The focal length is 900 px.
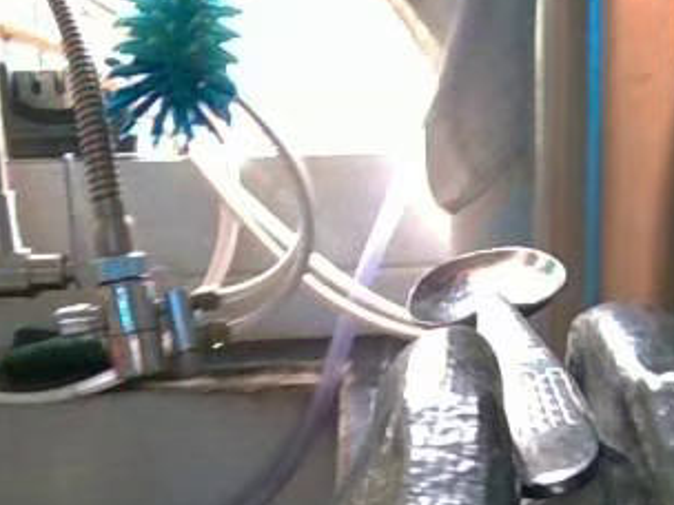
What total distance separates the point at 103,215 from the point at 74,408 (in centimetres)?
18.9

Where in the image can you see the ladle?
(493, 286)

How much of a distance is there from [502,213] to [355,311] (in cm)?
11.1

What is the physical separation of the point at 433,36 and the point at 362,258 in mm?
152

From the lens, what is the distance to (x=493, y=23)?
41.6 cm

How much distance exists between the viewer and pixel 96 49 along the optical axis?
40.7 centimetres

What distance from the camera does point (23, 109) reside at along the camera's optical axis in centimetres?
56.8

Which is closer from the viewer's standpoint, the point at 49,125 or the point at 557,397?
the point at 557,397

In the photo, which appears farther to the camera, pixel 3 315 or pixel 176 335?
pixel 3 315

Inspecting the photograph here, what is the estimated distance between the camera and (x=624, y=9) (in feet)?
1.057

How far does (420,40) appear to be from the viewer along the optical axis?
45.1cm

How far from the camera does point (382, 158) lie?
55.7 cm

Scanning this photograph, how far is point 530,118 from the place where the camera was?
40.8 cm

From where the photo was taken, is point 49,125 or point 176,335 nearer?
point 176,335

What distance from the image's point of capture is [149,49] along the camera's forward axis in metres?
0.399

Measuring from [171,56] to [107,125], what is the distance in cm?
4.0

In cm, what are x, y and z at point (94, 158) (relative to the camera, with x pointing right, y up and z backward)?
(-10.1, 3.8, -38.7)

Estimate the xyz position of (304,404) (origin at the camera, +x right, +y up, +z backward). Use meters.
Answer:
(-0.019, -0.091, -0.525)
